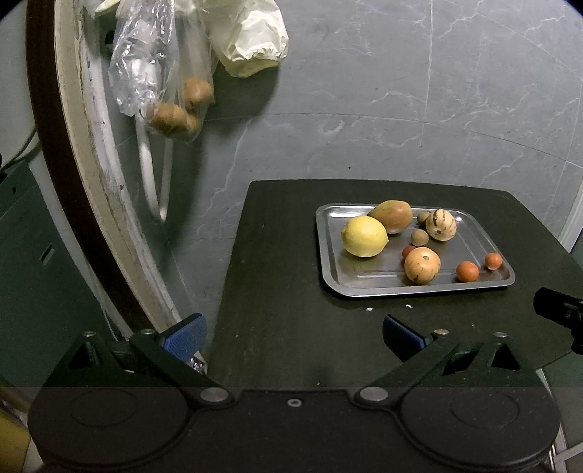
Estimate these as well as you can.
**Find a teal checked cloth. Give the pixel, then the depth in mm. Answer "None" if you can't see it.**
None

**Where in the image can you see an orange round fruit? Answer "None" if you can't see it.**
422,264

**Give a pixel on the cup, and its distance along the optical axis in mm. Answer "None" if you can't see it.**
None

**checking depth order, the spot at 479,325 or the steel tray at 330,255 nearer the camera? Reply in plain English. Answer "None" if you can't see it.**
The spot at 479,325 and the steel tray at 330,255 differ in depth, and the closer of them is the spot at 479,325.

